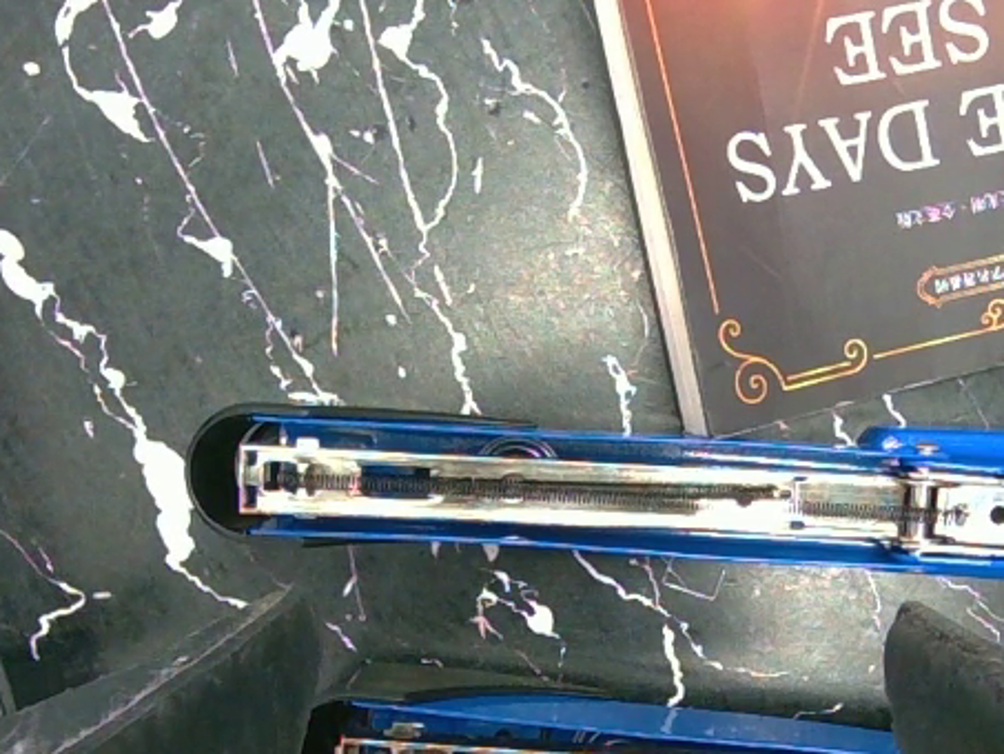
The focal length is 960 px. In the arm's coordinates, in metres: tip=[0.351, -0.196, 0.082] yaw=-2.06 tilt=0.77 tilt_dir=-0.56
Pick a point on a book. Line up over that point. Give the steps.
Book: pixel (969, 171)
Going straight down, the gripper lands at: (577, 549)
Gap right in the image: about 0.080 m
Gap up in the image: about 0.080 m
Image right, in the arm's axes = (cos(yaw), sin(yaw)) = (cos(-2.06), sin(-2.06)) = (-0.470, -0.883)
Image up, in the arm's axes = (-sin(yaw), cos(yaw)) = (0.883, -0.470)
Move = gap right * image right + gap up * image up = 0.080 * (-0.470, -0.883) + 0.080 * (0.883, -0.470) = (0.033, -0.108) m
Goal = tip + move = (0.351, -0.196) + (0.033, -0.108) = (0.384, -0.304) m
Distance to move = sqrt(0.033^2 + (-0.108)^2) = 0.113 m
Lined up before the move (within 0.02 m)? 0.113 >= 0.02, so no
